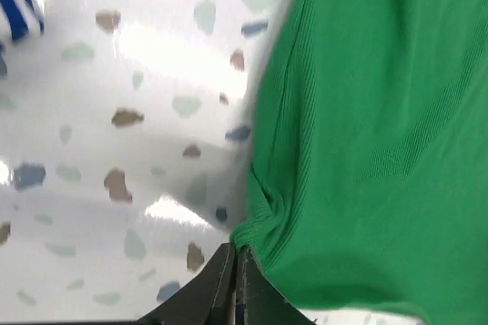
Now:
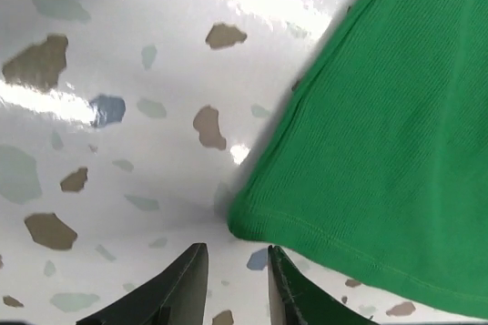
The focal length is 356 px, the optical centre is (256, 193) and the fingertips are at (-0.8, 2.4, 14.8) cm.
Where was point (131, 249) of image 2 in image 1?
[50, 293]
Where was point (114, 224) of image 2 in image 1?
[34, 270]
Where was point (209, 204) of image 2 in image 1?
[121, 247]
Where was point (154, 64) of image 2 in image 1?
[70, 139]
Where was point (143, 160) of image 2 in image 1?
[61, 214]
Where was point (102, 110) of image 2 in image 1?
[25, 177]
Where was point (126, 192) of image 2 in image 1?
[45, 241]
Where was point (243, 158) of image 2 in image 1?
[147, 208]
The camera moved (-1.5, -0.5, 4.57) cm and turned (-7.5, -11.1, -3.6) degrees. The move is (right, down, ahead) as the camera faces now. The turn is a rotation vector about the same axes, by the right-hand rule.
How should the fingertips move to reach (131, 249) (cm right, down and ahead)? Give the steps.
Match in image 1: (50, 293)
Lens distortion: small
Corrected for the turn = (50, 293) rotated by (7.5, 11.1, 3.6) degrees = (134, 228)
Disparity in y = 228 - 249 = -21 px
Pixels from centre = 228 - 193 = 35 px
Depth = (focal length × move down - pixels from centre × move ahead) / disparity = (356 × (-0.5) - 35 × 4.57) / (-21) = (-178 - 159.95) / (-21) = -337.95 / (-21) = 16.1 cm
Right of the camera = (x - centre x) × depth / focal length = (131 - 256) × 16.1 / 356 = -5.7 cm
Down from the camera = (y - centre y) × depth / focal length = (249 - 193) × 16.1 / 356 = 2.5 cm
Offset = (right, down, depth) - fingertips = (-5.7, 2.5, 16.1) - (-0.8, 2.4, 14.8) = (-4.9, 0.1, 1.3) cm
Would closing now pinch that exact spot? maybe
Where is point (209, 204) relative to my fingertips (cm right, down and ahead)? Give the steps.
Match in image 1: (121, 247)
Lens distortion: small, but the parallax is too slight for a reliable depth
Estimated depth ≈ 16.1 cm
Right of the camera = (x - centre x) × depth / focal length = (209 - 256) × 16.1 / 356 = -2.1 cm
Down from the camera = (y - centre y) × depth / focal length = (204 - 193) × 16.1 / 356 = 0.5 cm
Offset = (right, down, depth) - fingertips = (-2.1, 0.5, 16.1) - (-0.8, 2.4, 14.8) = (-1.3, -1.9, 1.3) cm
Would closing now pinch that exact spot? no
